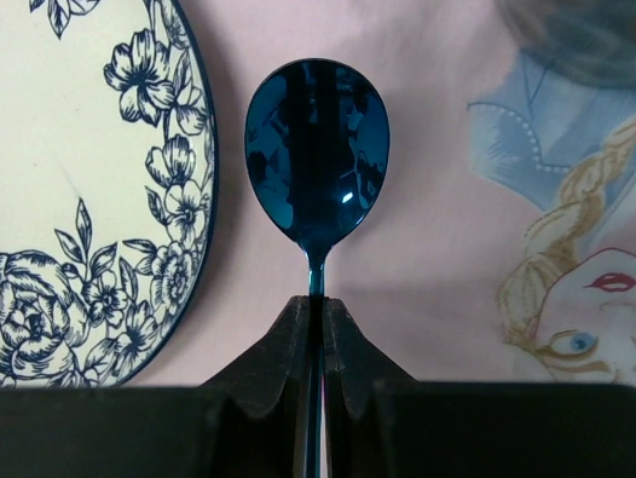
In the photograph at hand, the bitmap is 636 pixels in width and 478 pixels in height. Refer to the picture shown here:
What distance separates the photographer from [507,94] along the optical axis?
0.506 feet

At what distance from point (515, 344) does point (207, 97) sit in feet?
0.45

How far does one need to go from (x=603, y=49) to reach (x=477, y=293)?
8.5 centimetres

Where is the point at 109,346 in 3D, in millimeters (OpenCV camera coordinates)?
(-90, 47, 205)

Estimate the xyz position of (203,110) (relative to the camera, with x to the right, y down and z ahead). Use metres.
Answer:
(-0.040, -0.045, 0.168)

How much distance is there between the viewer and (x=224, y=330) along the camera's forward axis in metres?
0.20

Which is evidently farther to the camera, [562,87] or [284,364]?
[562,87]

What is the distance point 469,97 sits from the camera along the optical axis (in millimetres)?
157

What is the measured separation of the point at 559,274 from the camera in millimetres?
156

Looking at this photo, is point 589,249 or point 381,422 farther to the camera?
point 589,249

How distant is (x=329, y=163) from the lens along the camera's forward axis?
0.451ft

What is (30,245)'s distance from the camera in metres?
0.22

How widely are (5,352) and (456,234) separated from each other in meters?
0.21

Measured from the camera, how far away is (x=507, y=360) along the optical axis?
16.4cm

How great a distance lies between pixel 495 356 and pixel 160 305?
0.423 ft

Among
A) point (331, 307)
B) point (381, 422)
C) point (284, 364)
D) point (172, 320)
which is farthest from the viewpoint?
point (172, 320)

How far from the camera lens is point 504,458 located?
30 mm

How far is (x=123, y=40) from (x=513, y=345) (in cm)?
18.7

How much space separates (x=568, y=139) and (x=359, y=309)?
9.0cm

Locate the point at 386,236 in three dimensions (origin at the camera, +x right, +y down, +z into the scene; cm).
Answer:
(2.4, -0.1, 17.1)

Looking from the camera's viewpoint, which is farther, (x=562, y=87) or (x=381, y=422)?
(x=562, y=87)

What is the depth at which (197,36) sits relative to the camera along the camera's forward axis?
182mm

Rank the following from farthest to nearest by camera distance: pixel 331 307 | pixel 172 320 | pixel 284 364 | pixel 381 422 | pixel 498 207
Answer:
pixel 172 320
pixel 498 207
pixel 331 307
pixel 284 364
pixel 381 422
